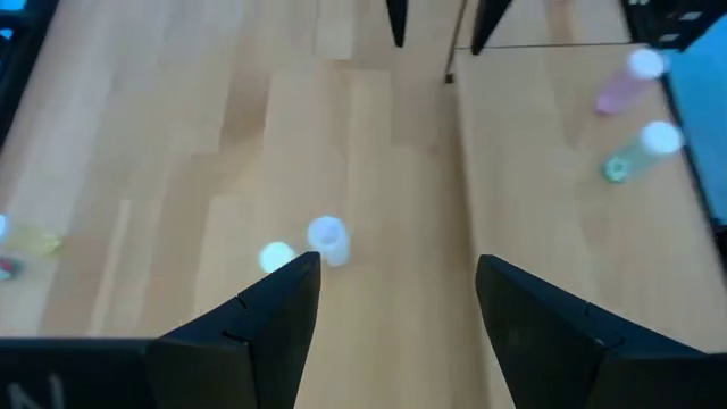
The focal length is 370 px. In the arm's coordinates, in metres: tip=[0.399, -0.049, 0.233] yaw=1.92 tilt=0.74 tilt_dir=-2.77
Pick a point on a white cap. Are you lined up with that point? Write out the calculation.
White cap: pixel (662, 138)
Going straight down, the gripper lands at: (384, 331)
Error right in the picture ≈ 0.205 m
Error up in the picture ≈ 0.127 m
Picture right, in the arm's axes = (cos(yaw), sin(yaw)) = (cos(1.92), sin(1.92)) = (-0.342, 0.940)
Picture up, in the arm's axes = (-sin(yaw), cos(yaw)) = (-0.940, -0.342)
Move = error right × picture right + error up × picture up = 0.205 × (-0.342, 0.940) + 0.127 × (-0.940, -0.342) = (-0.189, 0.149) m
New position = tip + move = (0.399, -0.049) + (-0.189, 0.149) = (0.210, 0.100) m
Length of the move = √((-0.189)² + 0.149²) = 0.241 m
Lined up (within 0.02 m)? 0.241 ≥ 0.02, so no
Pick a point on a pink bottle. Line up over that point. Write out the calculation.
Pink bottle: pixel (644, 68)
Going straight down, the gripper lands at: (384, 331)
Error right in the picture ≈ 0.210 m
Error up in the picture ≈ 0.191 m
Picture right, in the arm's axes = (cos(yaw), sin(yaw)) = (cos(1.92), sin(1.92)) = (-0.342, 0.940)
Picture up, in the arm's axes = (-sin(yaw), cos(yaw)) = (-0.940, -0.342)
Move = error right × picture right + error up × picture up = 0.210 × (-0.342, 0.940) + 0.191 × (-0.940, -0.342) = (-0.251, 0.132) m
New position = tip + move = (0.399, -0.049) + (-0.251, 0.132) = (0.148, 0.083) m
Length of the move = √((-0.251)² + 0.132²) = 0.284 m
Lined up before the move (within 0.02 m)? 0.284 ≥ 0.02, so no
